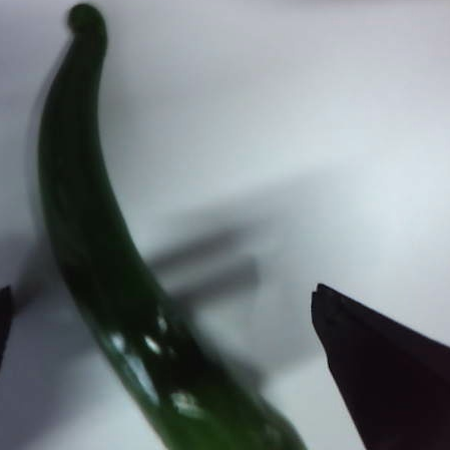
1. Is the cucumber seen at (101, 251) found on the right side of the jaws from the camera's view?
no
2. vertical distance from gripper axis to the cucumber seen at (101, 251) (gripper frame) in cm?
up: 2.0 centimeters
